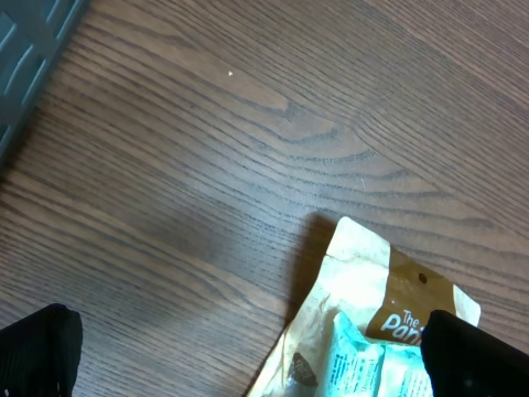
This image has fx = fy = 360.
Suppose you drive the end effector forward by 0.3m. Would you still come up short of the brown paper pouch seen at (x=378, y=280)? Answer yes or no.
no

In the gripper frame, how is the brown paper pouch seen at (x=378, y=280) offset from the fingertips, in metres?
right by 0.081m, down by 0.070m, forward by 0.105m

